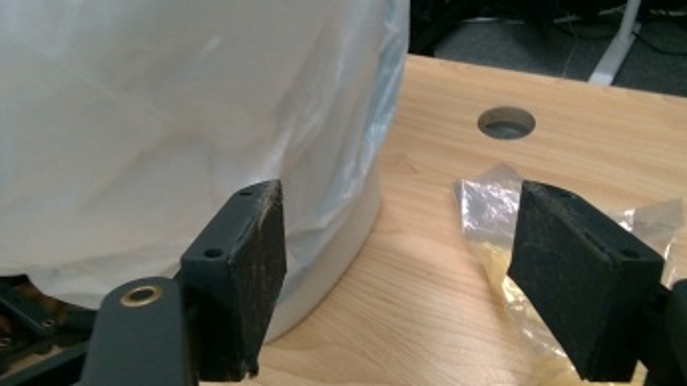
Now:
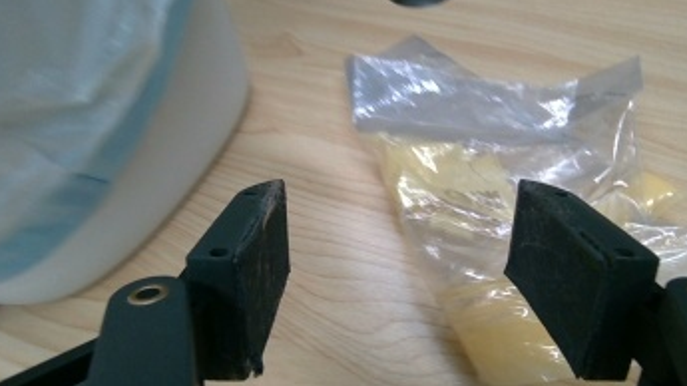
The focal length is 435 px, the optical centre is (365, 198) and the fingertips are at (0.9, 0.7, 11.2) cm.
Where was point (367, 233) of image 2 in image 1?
[476, 316]
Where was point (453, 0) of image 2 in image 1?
[532, 135]
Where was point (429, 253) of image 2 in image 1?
[526, 335]
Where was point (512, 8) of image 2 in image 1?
[580, 145]
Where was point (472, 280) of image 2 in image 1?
[558, 357]
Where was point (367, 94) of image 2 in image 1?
[471, 210]
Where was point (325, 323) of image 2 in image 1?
[447, 379]
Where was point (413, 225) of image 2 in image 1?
[514, 314]
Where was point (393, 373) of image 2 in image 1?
out of view
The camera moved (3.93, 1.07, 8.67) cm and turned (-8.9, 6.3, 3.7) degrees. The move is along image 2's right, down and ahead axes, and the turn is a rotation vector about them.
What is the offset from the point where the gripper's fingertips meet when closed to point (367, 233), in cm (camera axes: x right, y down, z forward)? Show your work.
Same point in image 1: (476, 316)
Lens distortion: small
Corrected for the turn = (476, 316) rotated by (8.9, -6.3, -3.7) degrees = (429, 239)
Parallax in x = 429 - 367 = 62 px
Pixels from centre = 429 - 365 = 64 px
Depth = (focal length × move right - pixels from centre × move ahead) / parallax = (435 × 3.93 - 64 × 8.67) / 62 = (1709.55 - 554.88) / 62 = 1154.67 / 62 = 18.6 cm
Right of the camera = (x - centre x) × depth / focal length = (367 - 365) × 18.6 / 435 = 0.1 cm
Down from the camera = (y - centre y) × depth / focal length = (233 - 198) × 18.6 / 435 = 1.5 cm
Offset = (right, down, depth) - fingertips = (0.1, 1.5, 18.6) - (0.9, 0.7, 11.2) = (-0.8, 0.8, 7.4) cm
Is that point where the fingertips would close? no
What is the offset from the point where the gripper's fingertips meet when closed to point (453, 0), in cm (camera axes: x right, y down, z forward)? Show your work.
Same point in image 1: (532, 135)
Lens distortion: small
Corrected for the turn = (532, 135) rotated by (8.9, -6.3, -3.7) degrees = (478, 58)
Parallax in y = 58 - 0 = 58 px
Pixels from centre = 58 - 198 = -140 px
Depth = (focal length × move down - pixels from centre × move ahead) / parallax = (435 × 1.07 - (-140) × 8.67) / 58 = (465.45 - (-1213.8)) / 58 = 1679.25 / 58 = 29.0 cm
Right of the camera = (x - centre x) × depth / focal length = (453 - 365) × 29.0 / 435 = 5.9 cm
Down from the camera = (y - centre y) × depth / focal length = (0 - 198) × 29.0 / 435 = -13.2 cm
Offset = (right, down, depth) - fingertips = (5.9, -13.2, 29.0) - (0.9, 0.7, 11.2) = (5.0, -13.9, 17.8) cm
Is that point where the fingertips would close? no
